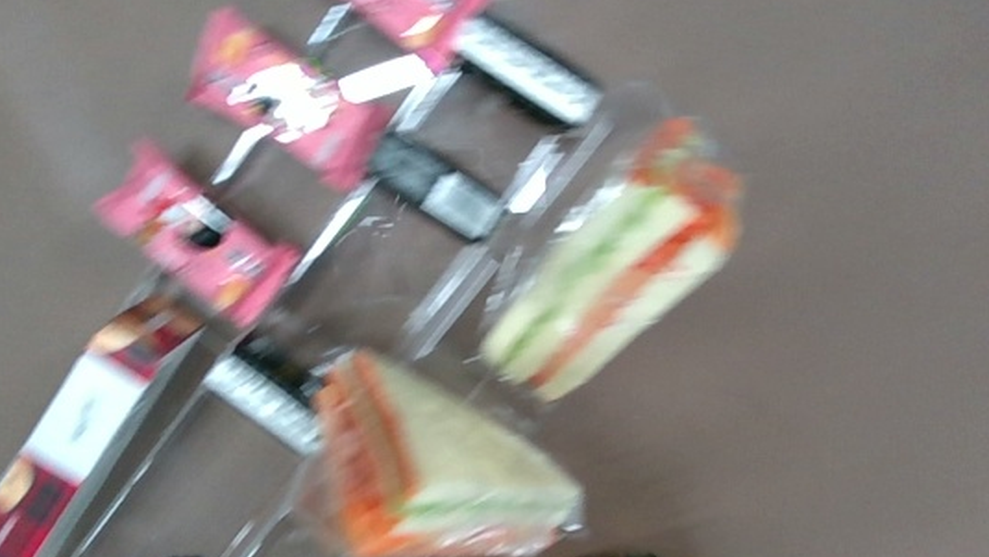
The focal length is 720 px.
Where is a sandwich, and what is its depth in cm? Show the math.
Position in the image: (655, 232)
Edges: (575, 228), (667, 312)
Span in the image = √((667 − 575)² + (312 − 228)²) = 125 px
Actual span ≈ 4.9 cm
Distance = focal length × actual span / span in the image = 720 × 4.9 / 125 = 28.2 cm
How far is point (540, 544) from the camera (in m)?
0.37
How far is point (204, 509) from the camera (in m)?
0.54
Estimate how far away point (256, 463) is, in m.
0.54
